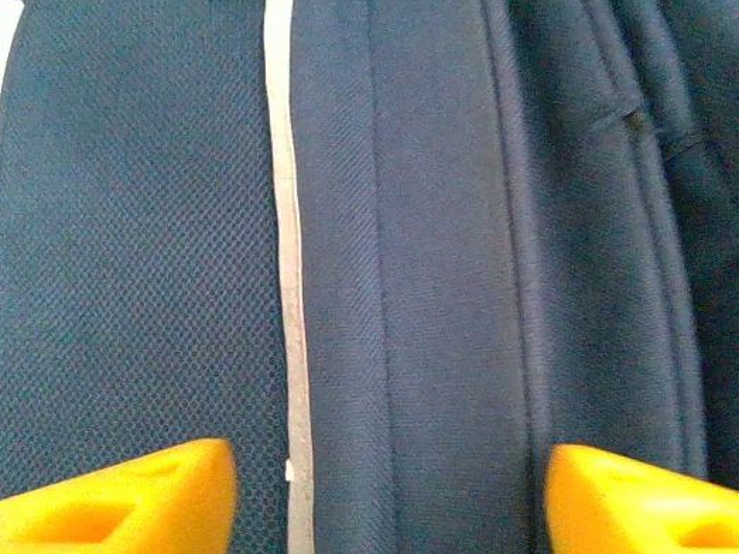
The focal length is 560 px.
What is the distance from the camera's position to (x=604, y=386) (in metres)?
0.109

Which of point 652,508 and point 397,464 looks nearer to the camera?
point 652,508

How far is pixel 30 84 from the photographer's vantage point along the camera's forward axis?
0.581ft

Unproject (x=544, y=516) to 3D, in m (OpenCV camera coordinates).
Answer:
(0.031, 0.043, 0.098)

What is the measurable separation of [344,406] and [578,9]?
0.338 ft

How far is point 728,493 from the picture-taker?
2.82 inches

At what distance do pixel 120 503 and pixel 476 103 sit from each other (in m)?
0.098

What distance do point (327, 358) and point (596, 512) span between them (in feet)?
0.200

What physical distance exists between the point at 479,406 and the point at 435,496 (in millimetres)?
20

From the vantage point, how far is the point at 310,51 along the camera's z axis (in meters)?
0.134

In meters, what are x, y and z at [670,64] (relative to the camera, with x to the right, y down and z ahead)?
(0.066, -0.047, 0.119)

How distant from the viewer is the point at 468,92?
0.393 ft

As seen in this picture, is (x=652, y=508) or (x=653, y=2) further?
(x=653, y=2)

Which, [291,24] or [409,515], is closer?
[409,515]

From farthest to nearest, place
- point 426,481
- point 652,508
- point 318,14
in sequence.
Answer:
1. point 318,14
2. point 426,481
3. point 652,508

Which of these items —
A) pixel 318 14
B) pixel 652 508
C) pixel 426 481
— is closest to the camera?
pixel 652 508

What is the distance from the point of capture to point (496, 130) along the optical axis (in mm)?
115

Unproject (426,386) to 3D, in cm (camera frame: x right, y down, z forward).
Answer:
(1.2, 2.2, 11.3)

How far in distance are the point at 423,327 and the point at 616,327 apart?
0.039 m

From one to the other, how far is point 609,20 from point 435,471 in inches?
4.13

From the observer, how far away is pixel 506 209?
111 mm

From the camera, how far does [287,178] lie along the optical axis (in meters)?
0.132

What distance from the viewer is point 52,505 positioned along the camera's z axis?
71 mm
